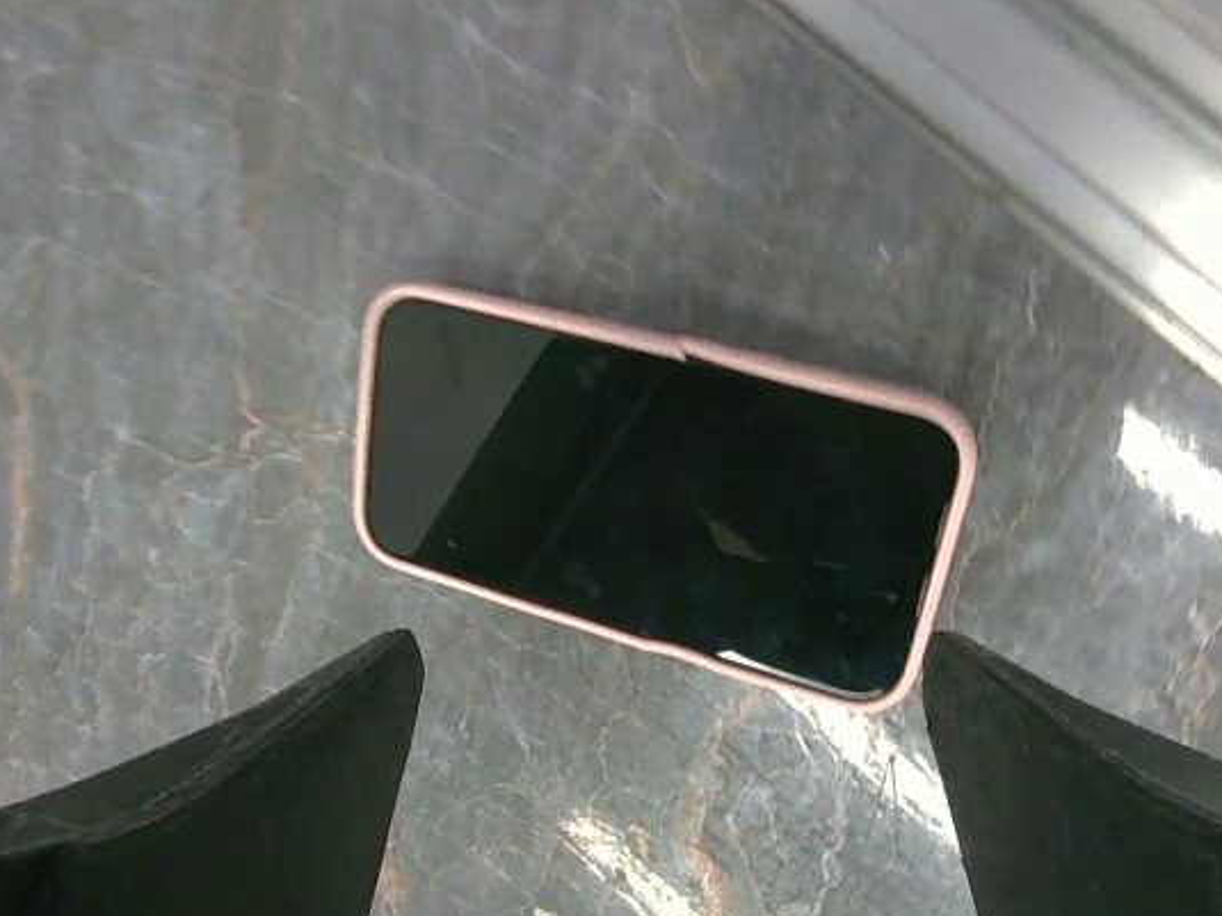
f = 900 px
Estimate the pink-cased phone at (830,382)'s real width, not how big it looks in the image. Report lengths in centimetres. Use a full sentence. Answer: Edge to edge, the pink-cased phone at (830,382) spans 7.6 centimetres.
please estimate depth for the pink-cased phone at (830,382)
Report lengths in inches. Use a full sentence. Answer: From the viewpoint of this photo, the pink-cased phone at (830,382) is 7.5 inches away.
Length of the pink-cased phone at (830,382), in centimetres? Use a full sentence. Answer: End to end, the pink-cased phone at (830,382) spans about 15.1 centimetres.
